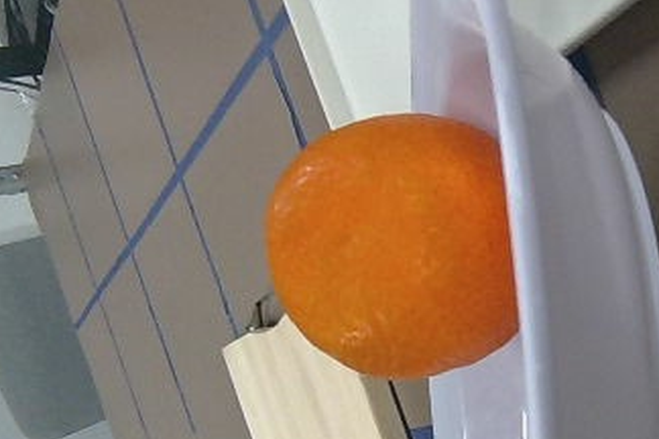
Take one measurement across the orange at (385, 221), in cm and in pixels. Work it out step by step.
Real span ≈ 4.9 cm
Endpoints: (375, 119), (402, 377)
Span in pixels = sqrt((402 - 375)^2 + (377 - 119)^2) = 259 px
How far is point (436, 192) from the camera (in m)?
0.16
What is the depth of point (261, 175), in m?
0.60
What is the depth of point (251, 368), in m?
0.67
